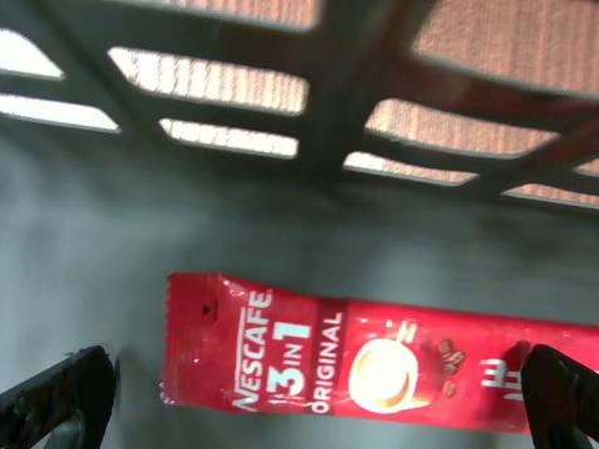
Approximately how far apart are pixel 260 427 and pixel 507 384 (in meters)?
0.066

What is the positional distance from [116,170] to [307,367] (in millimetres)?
70

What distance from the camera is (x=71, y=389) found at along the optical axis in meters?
0.082

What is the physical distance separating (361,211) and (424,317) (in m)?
0.032

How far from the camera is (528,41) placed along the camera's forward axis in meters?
0.139

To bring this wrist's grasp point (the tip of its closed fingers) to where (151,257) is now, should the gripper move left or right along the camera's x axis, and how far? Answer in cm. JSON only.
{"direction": "left", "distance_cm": 4.3}

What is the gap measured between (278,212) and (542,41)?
0.116 m

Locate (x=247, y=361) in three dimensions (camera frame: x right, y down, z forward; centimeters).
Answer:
(-1.3, 3.3, 10.0)

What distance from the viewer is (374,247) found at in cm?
10.8

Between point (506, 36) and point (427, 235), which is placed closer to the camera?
point (427, 235)

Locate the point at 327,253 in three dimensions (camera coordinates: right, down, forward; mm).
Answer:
(8, 8, 108)

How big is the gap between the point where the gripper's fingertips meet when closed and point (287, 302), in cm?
1.7

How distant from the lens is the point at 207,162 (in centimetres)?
10.8

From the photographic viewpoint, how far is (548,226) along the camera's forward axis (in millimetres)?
110

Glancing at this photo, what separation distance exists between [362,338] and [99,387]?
0.202 ft

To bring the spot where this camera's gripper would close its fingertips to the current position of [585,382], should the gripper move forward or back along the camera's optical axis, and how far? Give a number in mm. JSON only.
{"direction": "back", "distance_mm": 24}

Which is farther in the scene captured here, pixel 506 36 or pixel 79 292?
pixel 506 36

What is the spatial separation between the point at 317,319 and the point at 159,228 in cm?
4.7

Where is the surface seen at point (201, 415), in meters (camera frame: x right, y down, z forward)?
(-0.026, 0.051, 0.108)

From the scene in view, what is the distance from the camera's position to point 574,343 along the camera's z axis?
0.104 m

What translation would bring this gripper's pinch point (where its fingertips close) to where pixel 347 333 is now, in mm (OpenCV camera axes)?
(8, -7, 6)

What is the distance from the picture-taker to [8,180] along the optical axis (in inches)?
4.19

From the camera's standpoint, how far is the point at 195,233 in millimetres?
107

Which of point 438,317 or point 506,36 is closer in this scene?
point 438,317

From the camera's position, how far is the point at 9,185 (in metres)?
0.106
